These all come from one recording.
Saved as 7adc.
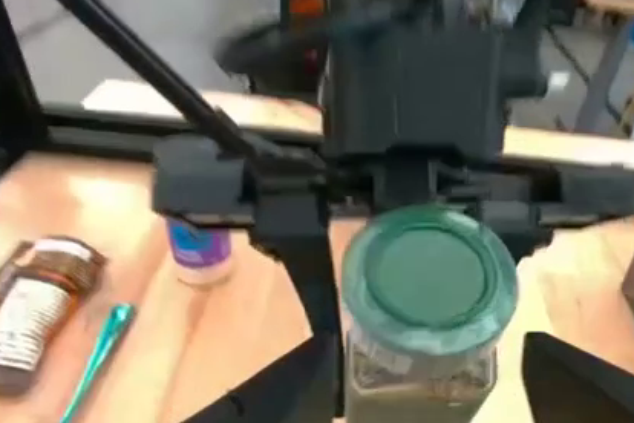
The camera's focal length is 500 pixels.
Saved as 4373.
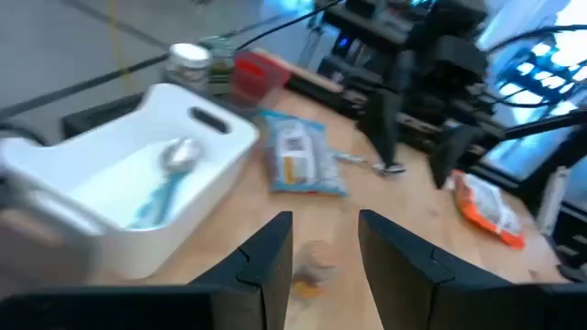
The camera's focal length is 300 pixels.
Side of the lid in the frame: left.
